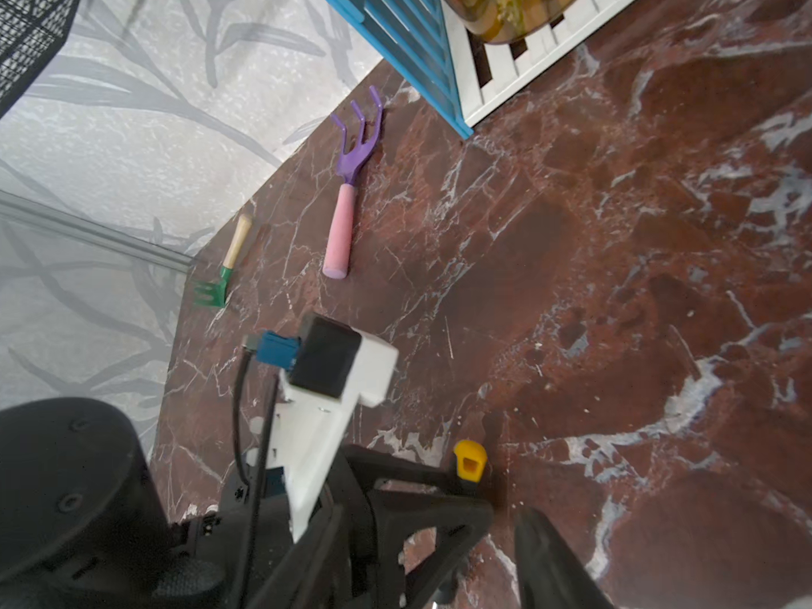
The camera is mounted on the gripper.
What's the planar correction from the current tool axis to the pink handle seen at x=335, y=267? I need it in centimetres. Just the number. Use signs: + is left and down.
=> 10.0, 6.0
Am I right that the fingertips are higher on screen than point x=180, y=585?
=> yes
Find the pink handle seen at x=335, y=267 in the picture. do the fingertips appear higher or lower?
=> lower
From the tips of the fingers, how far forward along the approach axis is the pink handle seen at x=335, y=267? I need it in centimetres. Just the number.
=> 31.3
